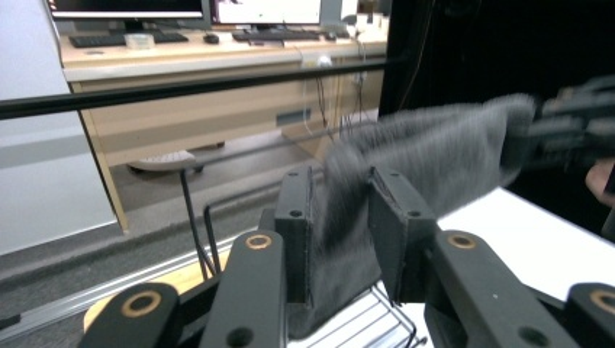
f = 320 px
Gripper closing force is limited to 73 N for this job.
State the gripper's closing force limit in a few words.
73 N
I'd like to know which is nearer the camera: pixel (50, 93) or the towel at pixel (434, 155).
the towel at pixel (434, 155)
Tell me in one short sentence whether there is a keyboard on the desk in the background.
Yes, there is a keyboard on the desk.
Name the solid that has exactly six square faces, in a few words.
A cube
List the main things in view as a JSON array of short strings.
["gripper jaws", "grey cloth", "black rail", "wire rack", "desk", "monitors", "keyboards", "computer mouse"]
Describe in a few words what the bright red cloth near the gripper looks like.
It's grey, not red, and looks blurred.
